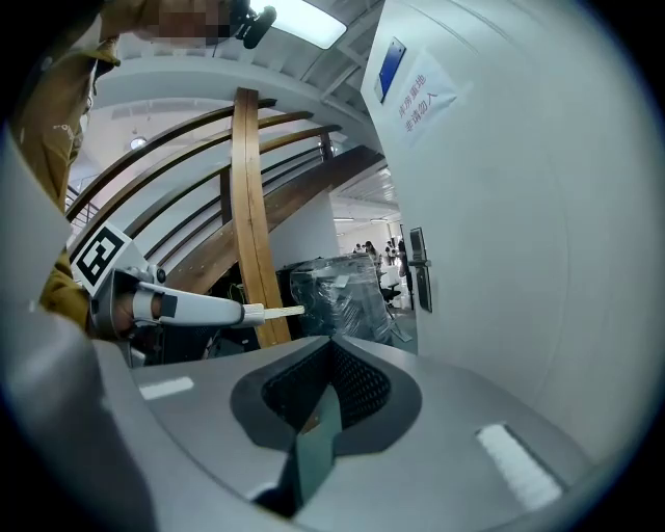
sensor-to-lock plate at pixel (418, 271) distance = 0.592m
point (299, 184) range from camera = 1.014m
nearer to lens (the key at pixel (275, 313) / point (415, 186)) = The key at pixel (275, 313)
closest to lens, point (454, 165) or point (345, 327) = Point (454, 165)
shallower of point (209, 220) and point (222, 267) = Point (222, 267)
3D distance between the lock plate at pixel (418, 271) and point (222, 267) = 0.924m
